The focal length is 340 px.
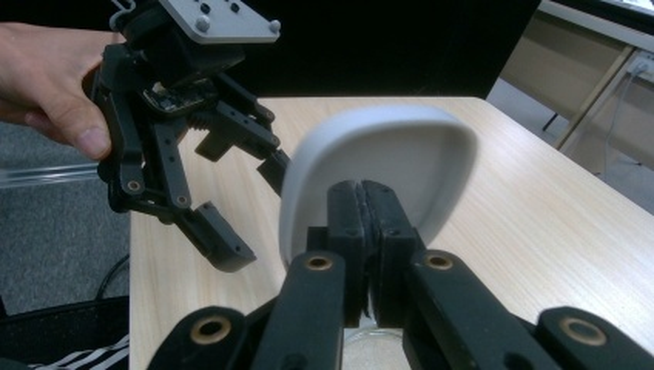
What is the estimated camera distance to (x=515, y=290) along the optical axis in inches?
11.63

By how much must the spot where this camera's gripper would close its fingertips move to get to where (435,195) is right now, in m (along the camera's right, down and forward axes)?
(0.038, -0.002, 0.032)

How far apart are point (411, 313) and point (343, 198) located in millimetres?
35

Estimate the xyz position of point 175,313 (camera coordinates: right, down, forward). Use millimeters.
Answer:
(-102, 87, 225)

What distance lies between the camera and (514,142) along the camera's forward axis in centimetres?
52.4

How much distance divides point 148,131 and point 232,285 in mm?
130

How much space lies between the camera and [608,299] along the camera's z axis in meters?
0.31

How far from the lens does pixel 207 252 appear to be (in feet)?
0.57

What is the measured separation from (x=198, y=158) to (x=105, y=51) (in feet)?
0.63

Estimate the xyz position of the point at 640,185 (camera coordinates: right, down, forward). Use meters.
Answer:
(1.494, 0.004, 1.583)

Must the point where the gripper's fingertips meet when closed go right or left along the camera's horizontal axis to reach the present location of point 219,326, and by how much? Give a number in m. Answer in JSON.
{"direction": "left", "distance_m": 0.027}

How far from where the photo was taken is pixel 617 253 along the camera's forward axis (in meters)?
0.36

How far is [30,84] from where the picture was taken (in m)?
0.16

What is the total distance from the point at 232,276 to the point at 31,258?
1024mm

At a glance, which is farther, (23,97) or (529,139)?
(529,139)

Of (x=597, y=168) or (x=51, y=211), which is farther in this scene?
(x=597, y=168)

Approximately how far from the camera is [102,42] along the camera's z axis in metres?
0.18

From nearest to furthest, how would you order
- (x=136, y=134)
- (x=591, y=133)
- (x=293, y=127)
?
(x=136, y=134), (x=293, y=127), (x=591, y=133)

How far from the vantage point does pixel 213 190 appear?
0.32m

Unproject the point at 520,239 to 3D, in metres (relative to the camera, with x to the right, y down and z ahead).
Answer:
(0.203, 0.058, 0.349)

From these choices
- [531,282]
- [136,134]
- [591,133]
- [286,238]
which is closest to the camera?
[286,238]

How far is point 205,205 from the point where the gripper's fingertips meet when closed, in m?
0.09

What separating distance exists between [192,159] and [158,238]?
0.354 ft

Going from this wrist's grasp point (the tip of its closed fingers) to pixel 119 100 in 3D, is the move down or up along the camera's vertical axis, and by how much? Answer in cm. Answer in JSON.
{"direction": "up", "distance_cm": 4.8}

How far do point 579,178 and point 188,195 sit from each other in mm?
526

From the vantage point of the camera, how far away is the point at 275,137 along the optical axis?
23.2cm

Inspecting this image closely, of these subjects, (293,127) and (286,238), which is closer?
(286,238)
